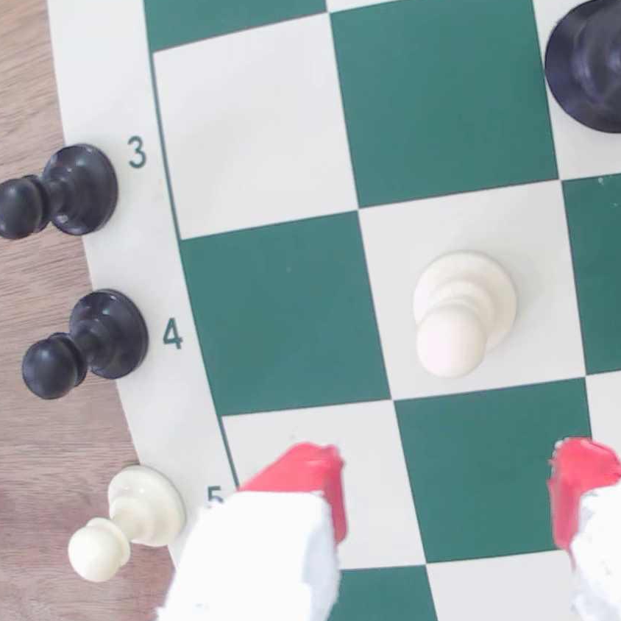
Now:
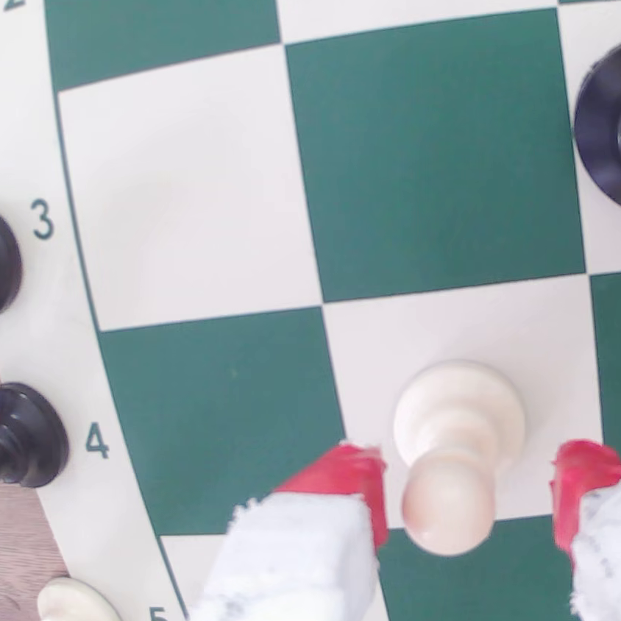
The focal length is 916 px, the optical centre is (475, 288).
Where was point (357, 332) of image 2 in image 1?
[385, 230]
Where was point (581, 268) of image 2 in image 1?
[554, 175]
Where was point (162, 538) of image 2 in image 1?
[223, 418]
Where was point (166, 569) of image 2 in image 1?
[225, 449]
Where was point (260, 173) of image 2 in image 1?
[311, 110]
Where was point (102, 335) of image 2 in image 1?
[183, 242]
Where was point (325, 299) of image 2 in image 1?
[360, 205]
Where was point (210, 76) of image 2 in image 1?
[272, 39]
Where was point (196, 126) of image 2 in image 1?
[262, 77]
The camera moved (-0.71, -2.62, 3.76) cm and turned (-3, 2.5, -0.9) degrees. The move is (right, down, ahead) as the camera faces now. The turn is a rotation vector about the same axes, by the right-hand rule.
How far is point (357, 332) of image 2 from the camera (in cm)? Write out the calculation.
In image 1: (385, 230)
Lens distortion: small
Corrected for the turn = (385, 230) rotated by (3, -2.5, 0.9) degrees = (345, 179)
Shift in y = 179 − 332 = -153 px
Pixels from centre = 179 − 288 = -109 px
Depth = (focal length × move down − pixels from centre × move ahead) / shift = (916 × (-2.62) − (-109) × 3.76) / (-153) = (-2399.92 − (-409.84)) / (-153) = -1990.08 / (-153) = 13.0 cm
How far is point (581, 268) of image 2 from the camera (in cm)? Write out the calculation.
In image 1: (554, 175)
Lens distortion: small
Corrected for the turn = (554, 175) rotated by (3, -2.5, 0.9) degrees = (516, 127)
Shift in y = 127 − 268 = -141 px
Pixels from centre = 127 − 288 = -161 px
Depth = (focal length × move down − pixels from centre × move ahead) / shift = (916 × (-2.62) − (-161) × 3.76) / (-141) = (-2399.92 − (-605.36)) / (-141) = -1794.56 / (-141) = 12.7 cm
